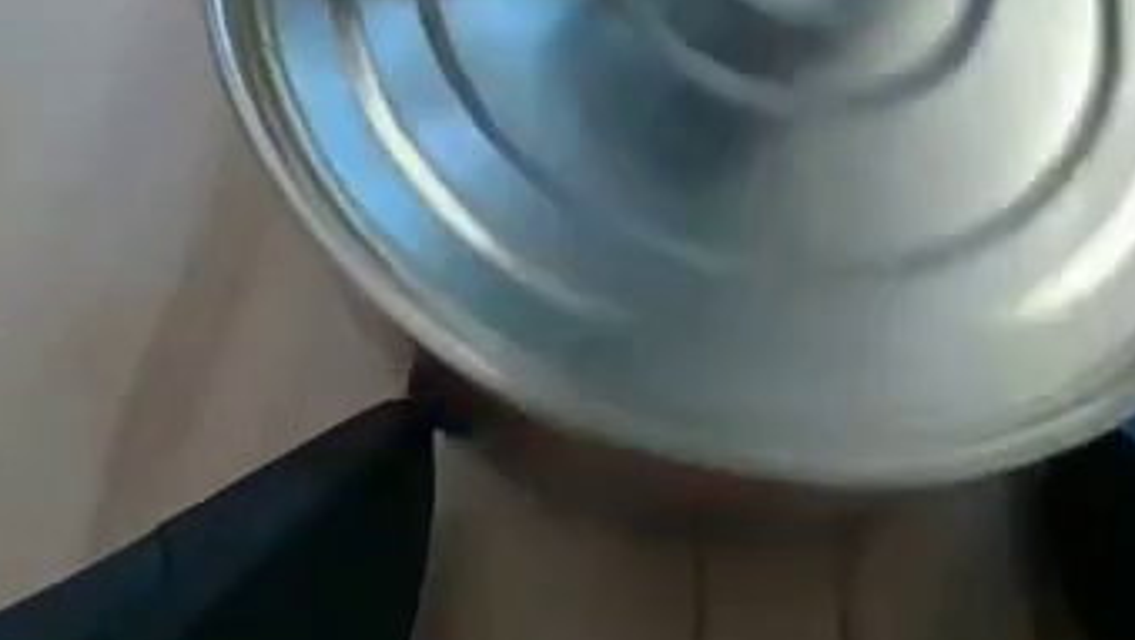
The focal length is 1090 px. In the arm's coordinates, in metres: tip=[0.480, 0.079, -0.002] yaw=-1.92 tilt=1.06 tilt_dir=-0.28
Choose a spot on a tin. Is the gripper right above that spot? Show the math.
Tin: at (771, 45)
Spot straight below the gripper: (761, 437)
Gap right in the picture ~ 0.003 m
Gap up in the picture ~ 0.009 m
Picture right, in the arm's axes = (cos(yaw), sin(yaw)) = (cos(-1.92), sin(-1.92)) = (-0.342, -0.940)
Picture up, in the arm's axes = (-sin(yaw), cos(yaw)) = (0.940, -0.342)
Move = gap right * picture right + gap up * picture up = 0.003 * (-0.342, -0.940) + 0.009 * (0.940, -0.342) = (0.007, -0.006) m
New position = tip + move = (0.480, 0.079) + (0.007, -0.006) = (0.487, 0.073) m
Distance to move = sqrt(0.007**2 + (-0.006)**2) = 0.009 m
Lined up (within 0.02 m)? 0.009 < 0.02, so yes
